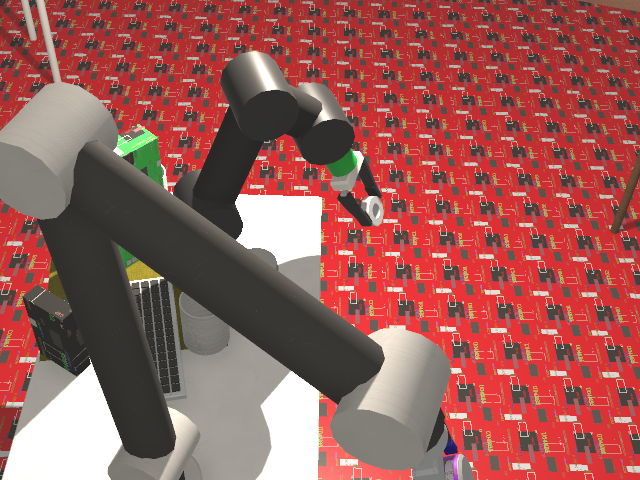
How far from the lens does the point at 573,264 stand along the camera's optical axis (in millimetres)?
2906

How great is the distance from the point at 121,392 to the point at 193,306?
0.496m

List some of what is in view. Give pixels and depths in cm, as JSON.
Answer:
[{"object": "mug", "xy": [202, 329], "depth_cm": 166.3}, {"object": "box", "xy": [56, 330], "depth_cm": 159.4}]

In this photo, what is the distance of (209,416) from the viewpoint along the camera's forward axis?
1624 millimetres

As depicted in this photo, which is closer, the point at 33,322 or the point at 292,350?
the point at 292,350

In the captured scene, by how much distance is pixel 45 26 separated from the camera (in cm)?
327.9

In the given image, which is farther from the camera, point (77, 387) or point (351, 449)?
point (77, 387)

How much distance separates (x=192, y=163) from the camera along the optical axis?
320.0 centimetres

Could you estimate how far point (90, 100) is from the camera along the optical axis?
998mm

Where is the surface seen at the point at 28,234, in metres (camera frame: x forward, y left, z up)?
(2.928, 0.961, 0.018)

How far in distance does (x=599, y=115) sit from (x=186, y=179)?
2.251 m

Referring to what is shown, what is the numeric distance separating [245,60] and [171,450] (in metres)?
0.671

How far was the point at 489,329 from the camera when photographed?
2705 millimetres

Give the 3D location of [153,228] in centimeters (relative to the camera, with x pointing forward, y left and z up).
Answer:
(96.0, 18.0, 1.2)

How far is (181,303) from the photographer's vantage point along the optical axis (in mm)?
1684

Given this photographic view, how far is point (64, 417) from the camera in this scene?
161.3 cm

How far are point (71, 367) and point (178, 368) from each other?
0.198m

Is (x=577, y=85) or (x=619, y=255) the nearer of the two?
(x=619, y=255)
